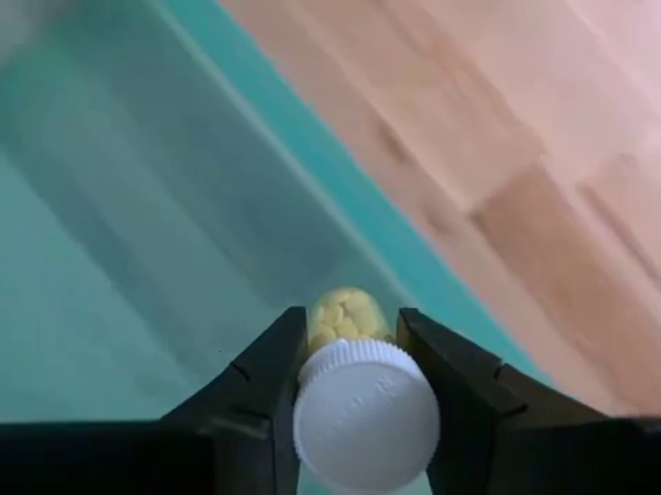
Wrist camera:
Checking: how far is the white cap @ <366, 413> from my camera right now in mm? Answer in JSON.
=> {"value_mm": 77}
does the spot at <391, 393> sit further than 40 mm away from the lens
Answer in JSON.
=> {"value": true}
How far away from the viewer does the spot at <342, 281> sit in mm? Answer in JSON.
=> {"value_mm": 192}
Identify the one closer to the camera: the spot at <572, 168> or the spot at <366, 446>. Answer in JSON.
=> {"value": "spot at <366, 446>"}
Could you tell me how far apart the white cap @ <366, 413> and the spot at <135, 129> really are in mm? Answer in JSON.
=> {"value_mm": 167}
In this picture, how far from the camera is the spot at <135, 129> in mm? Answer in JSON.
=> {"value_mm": 191}
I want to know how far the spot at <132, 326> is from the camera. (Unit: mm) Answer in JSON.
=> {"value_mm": 191}
